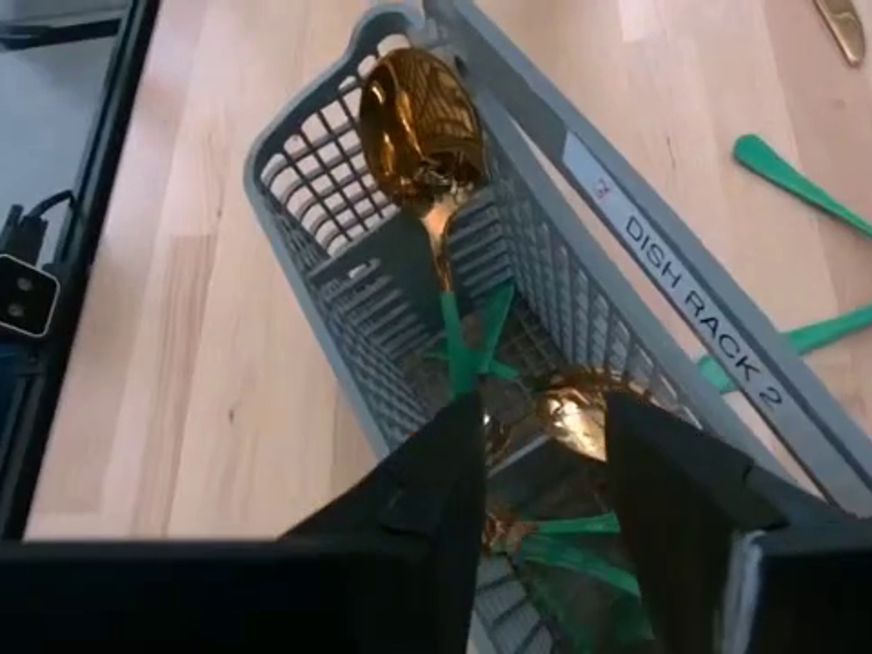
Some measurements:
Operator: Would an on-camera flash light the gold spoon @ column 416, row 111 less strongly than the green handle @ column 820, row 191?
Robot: no
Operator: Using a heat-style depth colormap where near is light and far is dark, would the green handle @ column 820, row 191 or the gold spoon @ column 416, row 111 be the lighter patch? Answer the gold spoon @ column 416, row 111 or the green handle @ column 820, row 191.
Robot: the gold spoon
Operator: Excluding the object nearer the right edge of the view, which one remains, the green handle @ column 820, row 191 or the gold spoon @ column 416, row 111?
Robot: the gold spoon
